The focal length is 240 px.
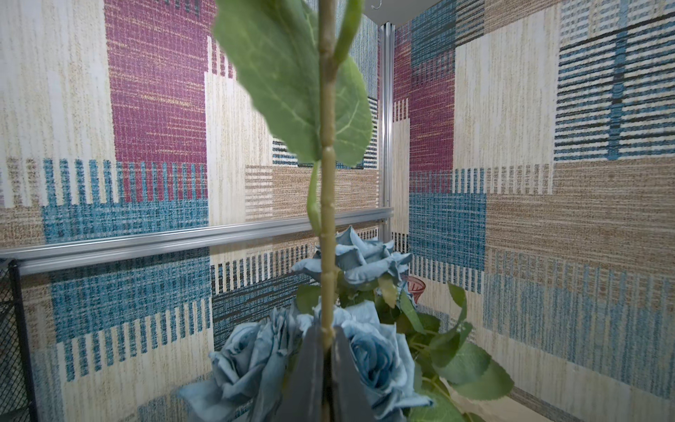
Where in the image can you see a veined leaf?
[292, 80]

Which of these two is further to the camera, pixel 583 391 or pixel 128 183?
pixel 583 391

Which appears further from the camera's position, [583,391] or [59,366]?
[583,391]

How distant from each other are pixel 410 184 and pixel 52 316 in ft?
2.683

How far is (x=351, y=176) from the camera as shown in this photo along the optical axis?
0.722 m

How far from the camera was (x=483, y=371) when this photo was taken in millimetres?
189

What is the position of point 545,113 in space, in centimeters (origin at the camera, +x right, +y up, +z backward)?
(47.3, 18.0, -50.3)

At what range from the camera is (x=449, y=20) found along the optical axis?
63.4 centimetres

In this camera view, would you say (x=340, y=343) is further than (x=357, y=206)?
No

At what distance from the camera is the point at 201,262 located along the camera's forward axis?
46.9cm

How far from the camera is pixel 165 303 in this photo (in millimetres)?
434

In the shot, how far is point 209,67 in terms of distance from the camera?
44.1 cm

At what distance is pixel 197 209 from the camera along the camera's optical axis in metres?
0.453

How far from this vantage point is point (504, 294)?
58.4 cm

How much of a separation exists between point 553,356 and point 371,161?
0.625m

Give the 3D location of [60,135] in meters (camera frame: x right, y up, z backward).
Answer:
(-0.367, 0.089, -0.328)

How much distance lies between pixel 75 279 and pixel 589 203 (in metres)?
0.910

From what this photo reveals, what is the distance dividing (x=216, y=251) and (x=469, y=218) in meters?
0.630
